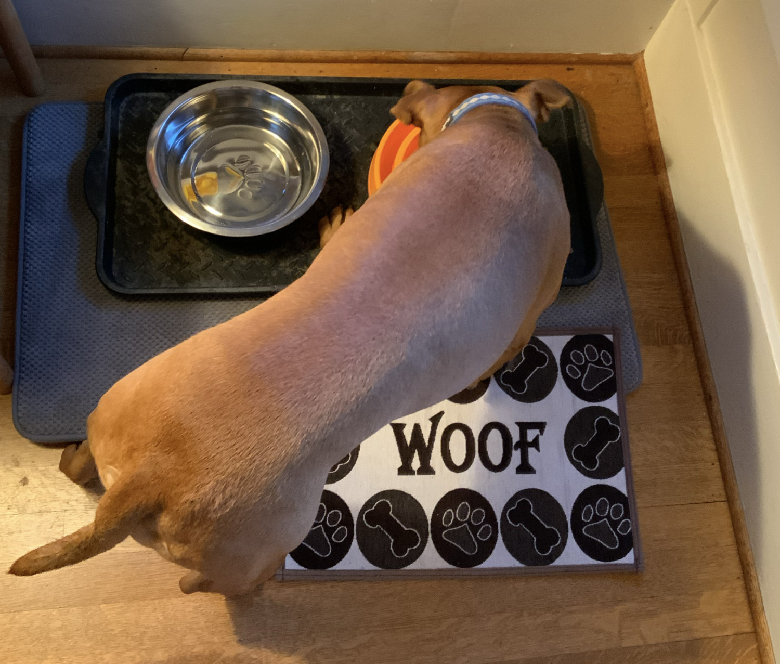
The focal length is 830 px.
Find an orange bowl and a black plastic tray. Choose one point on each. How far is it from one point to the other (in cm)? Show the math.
Orange bowl: pixel (391, 152), depth ~ 124.5 cm
Black plastic tray: pixel (287, 249), depth ~ 128.1 cm
Gap in the image plane ~ 21.5 cm
Depth gap = 128.1 - 124.5 = 3.6 cm
Total distance = sqrt(gap in the image plane**2 + depth gap**2) = sqrt(21.5**2 + 3.6**2) = 21.8 cm
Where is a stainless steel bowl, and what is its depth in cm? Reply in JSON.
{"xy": [237, 157], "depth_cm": 129.4}
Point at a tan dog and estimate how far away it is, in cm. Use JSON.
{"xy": [330, 350], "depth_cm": 85.2}
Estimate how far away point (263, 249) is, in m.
1.277
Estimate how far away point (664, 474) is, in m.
1.267
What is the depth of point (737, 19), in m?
1.208
